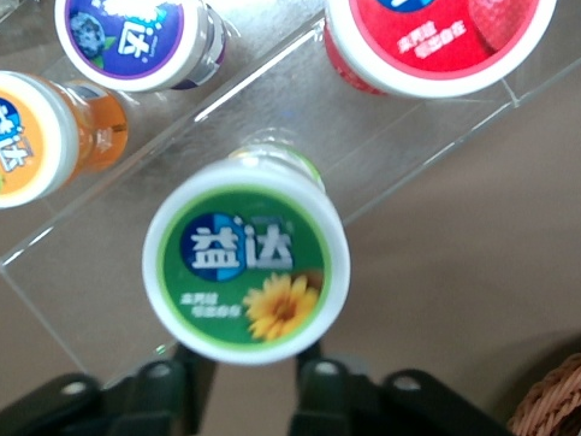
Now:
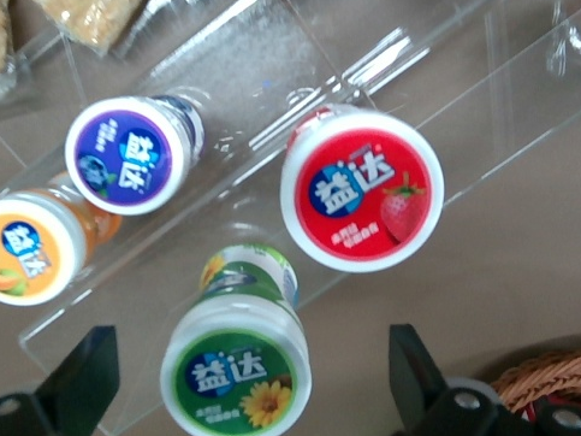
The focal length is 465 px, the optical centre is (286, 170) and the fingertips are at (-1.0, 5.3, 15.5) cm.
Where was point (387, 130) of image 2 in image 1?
out of view
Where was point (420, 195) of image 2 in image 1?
out of view
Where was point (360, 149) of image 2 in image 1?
out of view
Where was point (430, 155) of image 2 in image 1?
out of view
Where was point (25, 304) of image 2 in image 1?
[1, 206]
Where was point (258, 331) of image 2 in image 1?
[292, 198]
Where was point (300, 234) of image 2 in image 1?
[355, 42]
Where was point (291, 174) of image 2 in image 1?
out of view
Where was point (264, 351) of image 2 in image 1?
[296, 229]
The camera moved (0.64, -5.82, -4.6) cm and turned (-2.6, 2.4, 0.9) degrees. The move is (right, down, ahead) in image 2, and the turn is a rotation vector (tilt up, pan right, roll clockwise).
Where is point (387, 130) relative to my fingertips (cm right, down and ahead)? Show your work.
In image 1: out of view, so can't triangulate
Depth by eye ~ 14.9 cm
Right of the camera = (x - centre x) * depth / focal length = (387 - 286) * 14.9 / 465 = 3.2 cm
Down from the camera = (y - centre y) * depth / focal length = (130 - 170) * 14.9 / 465 = -1.3 cm
Offset = (right, down, depth) - fingertips = (3.2, -1.3, 14.9) - (-1.0, 5.3, 15.5) = (4.2, -6.6, -0.6) cm
Between the fingers? no
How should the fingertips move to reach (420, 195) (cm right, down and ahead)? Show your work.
In image 1: out of view, so can't triangulate
Depth by eye ~ 15.3 cm
Right of the camera = (x - centre x) * depth / focal length = (420 - 286) * 15.3 / 465 = 4.4 cm
Down from the camera = (y - centre y) * depth / focal length = (195 - 170) * 15.3 / 465 = 0.8 cm
Offset = (right, down, depth) - fingertips = (4.4, 0.8, 15.3) - (-1.0, 5.3, 15.5) = (5.4, -4.5, -0.2) cm
Between the fingers? no
